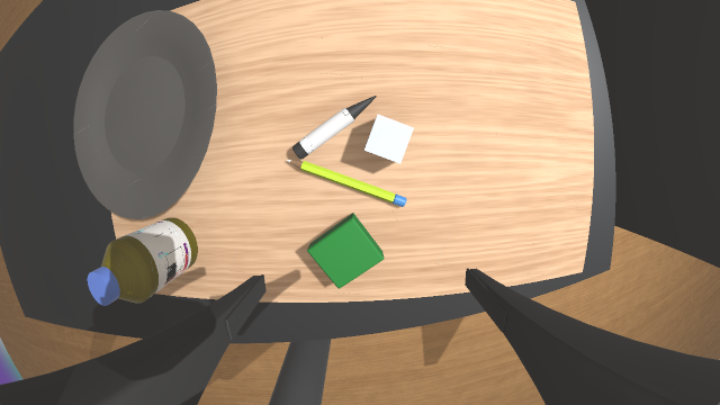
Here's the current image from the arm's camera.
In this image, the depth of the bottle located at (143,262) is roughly 19.5 centimeters.
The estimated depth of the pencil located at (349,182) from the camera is 26.3 centimeters.
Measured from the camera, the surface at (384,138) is 23.3 centimeters away.
